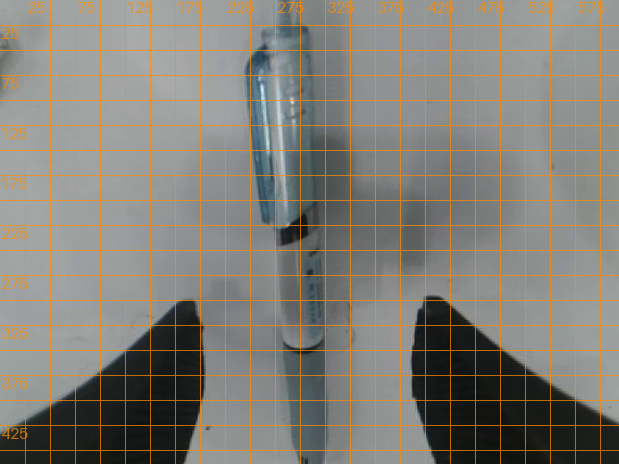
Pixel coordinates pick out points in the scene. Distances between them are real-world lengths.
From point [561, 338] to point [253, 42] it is 12.1 cm.
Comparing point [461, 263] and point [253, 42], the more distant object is point [461, 263].
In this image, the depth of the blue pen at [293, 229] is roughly 12.7 cm.
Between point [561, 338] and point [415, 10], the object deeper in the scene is point [561, 338].
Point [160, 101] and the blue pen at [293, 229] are 4.6 cm apart.
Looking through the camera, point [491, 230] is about 13.6 cm away.
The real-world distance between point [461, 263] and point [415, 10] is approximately 6.8 cm.
